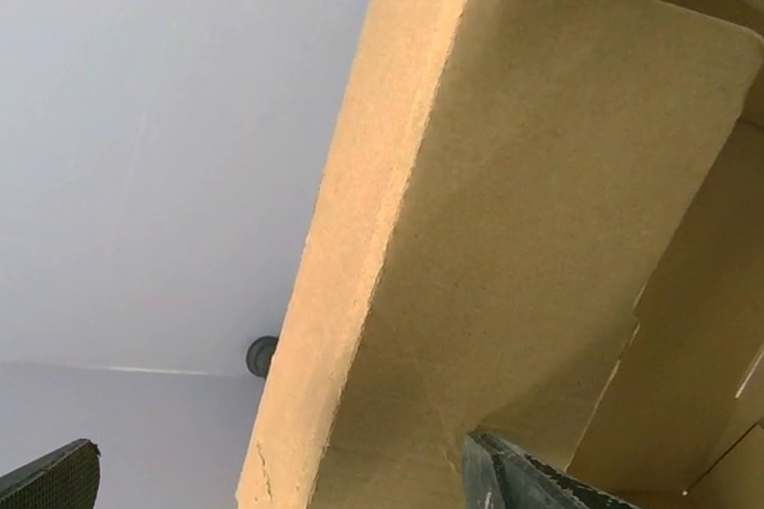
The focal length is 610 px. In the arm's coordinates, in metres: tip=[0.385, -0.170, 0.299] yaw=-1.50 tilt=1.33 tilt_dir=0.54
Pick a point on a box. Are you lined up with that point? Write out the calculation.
Box: pixel (599, 281)
Where the gripper would land if lowered vertically: (307, 442)
Offset right in the picture ≈ 0.051 m
Offset up in the picture ≈ 0.036 m
Picture right, in the arm's axes = (cos(yaw), sin(yaw)) = (cos(-1.50), sin(-1.50)) = (0.071, -0.997)
Picture up, in the arm's axes = (-sin(yaw), cos(yaw)) = (0.997, 0.071)
Move = offset right · picture right + offset up · picture up = 0.051 · (0.071, -0.997) + 0.036 · (0.997, 0.071) = (0.040, -0.048) m
Goal = tip + move = (0.385, -0.170) + (0.040, -0.048) = (0.425, -0.218) m
Length of the move = √(0.040² + (-0.048)²) = 0.062 m
Lined up (within 0.02 m)? 0.062 ≥ 0.02, so no
